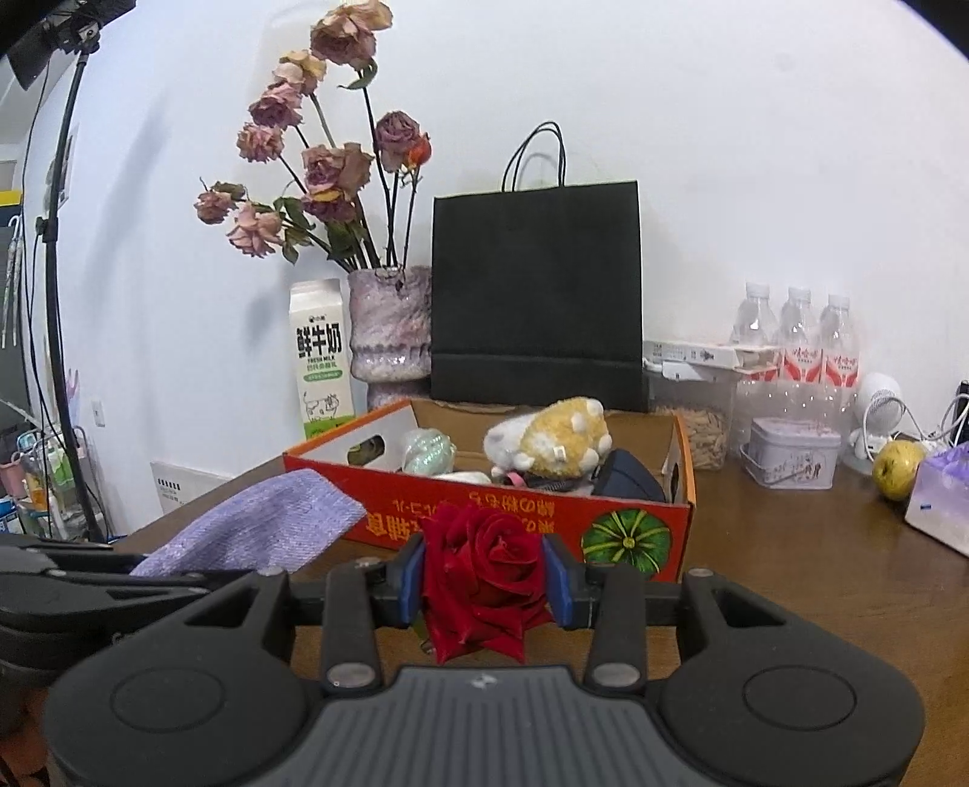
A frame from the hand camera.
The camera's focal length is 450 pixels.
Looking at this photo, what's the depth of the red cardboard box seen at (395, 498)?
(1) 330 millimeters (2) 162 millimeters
(1) 330 millimeters
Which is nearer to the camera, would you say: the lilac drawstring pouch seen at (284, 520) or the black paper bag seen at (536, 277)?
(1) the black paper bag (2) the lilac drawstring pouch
(2) the lilac drawstring pouch
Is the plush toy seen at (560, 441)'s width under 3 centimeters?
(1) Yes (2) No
(2) No
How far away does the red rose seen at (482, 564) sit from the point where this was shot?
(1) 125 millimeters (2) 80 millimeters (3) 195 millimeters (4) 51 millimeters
(1) 125 millimeters
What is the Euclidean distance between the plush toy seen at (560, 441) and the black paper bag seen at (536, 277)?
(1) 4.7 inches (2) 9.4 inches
(2) 9.4 inches
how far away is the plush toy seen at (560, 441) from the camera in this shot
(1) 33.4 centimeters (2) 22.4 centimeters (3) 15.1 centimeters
(1) 33.4 centimeters
